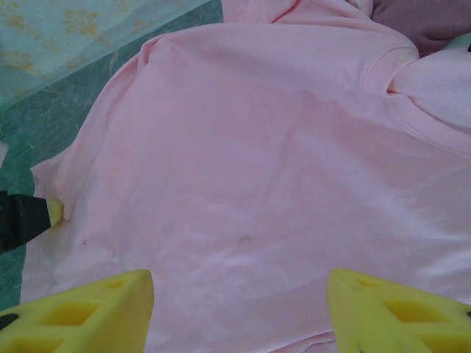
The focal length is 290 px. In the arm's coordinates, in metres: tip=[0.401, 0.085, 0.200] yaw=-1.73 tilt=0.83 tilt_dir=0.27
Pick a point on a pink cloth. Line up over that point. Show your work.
Pink cloth: pixel (255, 156)
Spot straight below the gripper: (322, 266)
Offset right in the picture ≈ -0.059 m
Offset up in the picture ≈ 0.110 m
Picture right, in the arm's axes = (cos(yaw), sin(yaw)) = (cos(-1.73), sin(-1.73)) = (-0.159, -0.987)
Picture up, in the arm's axes = (-sin(yaw), cos(yaw)) = (0.987, -0.159)
Move = offset right × picture right + offset up × picture up = -0.059 × (-0.159, -0.987) + 0.110 × (0.987, -0.159) = (0.118, 0.041) m
Goal = tip + move = (0.401, 0.085) + (0.118, 0.041) = (0.519, 0.126) m
Distance to move = √(0.118² + 0.041²) = 0.125 m
Lined up to begin with (within 0.02 m)? 0.125 ≥ 0.02, so no
